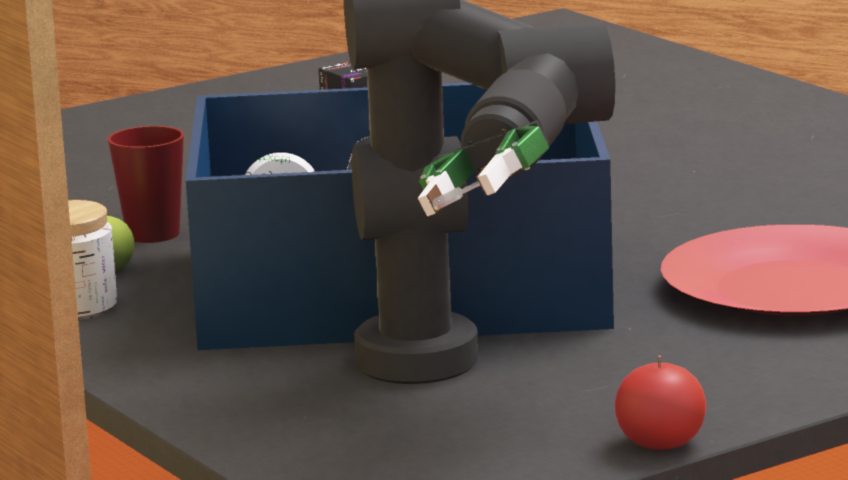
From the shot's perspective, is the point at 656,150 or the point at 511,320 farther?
the point at 656,150

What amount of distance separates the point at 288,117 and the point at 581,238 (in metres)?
0.405

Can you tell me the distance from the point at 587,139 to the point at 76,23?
3293 millimetres

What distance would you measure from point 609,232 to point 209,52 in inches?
126.48

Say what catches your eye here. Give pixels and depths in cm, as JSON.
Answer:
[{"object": "cup", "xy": [149, 180], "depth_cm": 307.8}]

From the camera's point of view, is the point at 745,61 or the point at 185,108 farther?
the point at 745,61

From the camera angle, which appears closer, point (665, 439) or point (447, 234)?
point (665, 439)

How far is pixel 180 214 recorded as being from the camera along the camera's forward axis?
3199 millimetres

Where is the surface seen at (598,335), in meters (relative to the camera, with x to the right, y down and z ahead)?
(0.167, 0.091, 2.783)

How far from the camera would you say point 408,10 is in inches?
101.63

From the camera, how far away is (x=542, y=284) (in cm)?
278.1

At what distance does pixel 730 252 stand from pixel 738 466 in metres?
0.487

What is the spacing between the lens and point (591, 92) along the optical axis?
255.1 centimetres

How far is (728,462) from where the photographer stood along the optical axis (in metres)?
2.506

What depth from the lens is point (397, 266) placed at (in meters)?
2.670

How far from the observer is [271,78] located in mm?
3730

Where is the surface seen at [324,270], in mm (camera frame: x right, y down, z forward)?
(-95, 29, 2769)

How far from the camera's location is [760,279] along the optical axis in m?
2.905
